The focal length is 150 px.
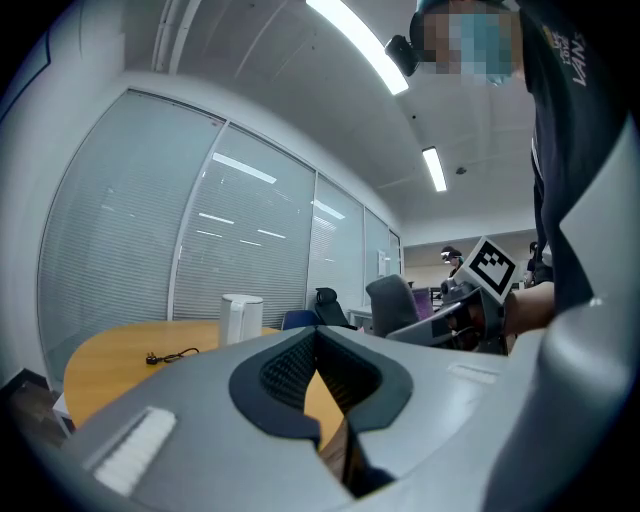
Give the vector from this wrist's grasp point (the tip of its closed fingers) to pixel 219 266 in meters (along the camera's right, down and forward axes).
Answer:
(-0.686, 0.026, 0.804)

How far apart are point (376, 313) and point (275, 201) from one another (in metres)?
1.281

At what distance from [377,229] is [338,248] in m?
1.193

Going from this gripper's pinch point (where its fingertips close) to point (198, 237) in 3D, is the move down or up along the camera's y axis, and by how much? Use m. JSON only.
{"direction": "up", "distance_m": 0.168}

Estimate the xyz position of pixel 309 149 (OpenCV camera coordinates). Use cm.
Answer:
(-12.0, -127.2, 160.0)

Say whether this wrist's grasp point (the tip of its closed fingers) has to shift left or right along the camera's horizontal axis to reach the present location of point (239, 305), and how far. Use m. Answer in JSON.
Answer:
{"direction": "left", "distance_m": 0.209}

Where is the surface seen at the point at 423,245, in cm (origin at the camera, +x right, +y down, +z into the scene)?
(258.0, -23.3, 331.3)

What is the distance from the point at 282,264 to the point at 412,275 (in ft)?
12.425

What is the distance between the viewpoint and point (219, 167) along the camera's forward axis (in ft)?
3.032

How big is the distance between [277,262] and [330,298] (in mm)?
620

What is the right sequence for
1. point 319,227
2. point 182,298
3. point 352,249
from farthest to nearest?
1. point 352,249
2. point 319,227
3. point 182,298

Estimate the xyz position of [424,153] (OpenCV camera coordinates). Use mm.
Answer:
(1461, -1415, 1615)

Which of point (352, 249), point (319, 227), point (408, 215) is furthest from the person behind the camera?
point (408, 215)

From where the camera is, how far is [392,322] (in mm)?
165

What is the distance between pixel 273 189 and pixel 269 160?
0.300 metres

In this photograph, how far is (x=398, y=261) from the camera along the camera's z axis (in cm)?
332.7

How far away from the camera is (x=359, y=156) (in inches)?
92.50

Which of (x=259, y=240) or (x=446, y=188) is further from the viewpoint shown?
(x=446, y=188)

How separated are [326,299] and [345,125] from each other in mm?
2389

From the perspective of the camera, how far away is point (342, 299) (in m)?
1.747

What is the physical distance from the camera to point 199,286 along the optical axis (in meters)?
0.813

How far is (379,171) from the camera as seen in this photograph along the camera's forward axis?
2.607 metres

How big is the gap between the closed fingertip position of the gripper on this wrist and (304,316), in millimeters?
1250

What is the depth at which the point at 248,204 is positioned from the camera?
1082mm

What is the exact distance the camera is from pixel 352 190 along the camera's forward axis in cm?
211.7

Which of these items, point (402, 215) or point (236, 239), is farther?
point (402, 215)

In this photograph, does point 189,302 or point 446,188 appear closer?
point 189,302
